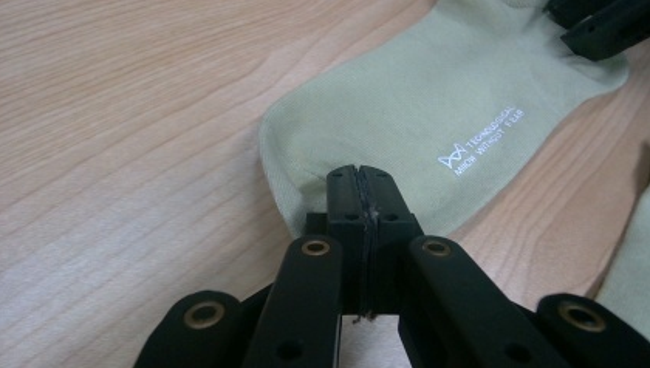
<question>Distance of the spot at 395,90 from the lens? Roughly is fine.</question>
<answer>roughly 5 in</answer>
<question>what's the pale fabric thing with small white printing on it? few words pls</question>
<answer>a sock</answer>
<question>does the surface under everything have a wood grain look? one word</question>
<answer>Yes</answer>
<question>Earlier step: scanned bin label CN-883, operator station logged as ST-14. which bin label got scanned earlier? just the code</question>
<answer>CN-883</answer>
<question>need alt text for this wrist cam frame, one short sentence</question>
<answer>A black robot gripper reaches over a pale green item on a light wooden surface.</answer>
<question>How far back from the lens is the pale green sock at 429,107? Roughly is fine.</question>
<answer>roughly 5 in</answer>
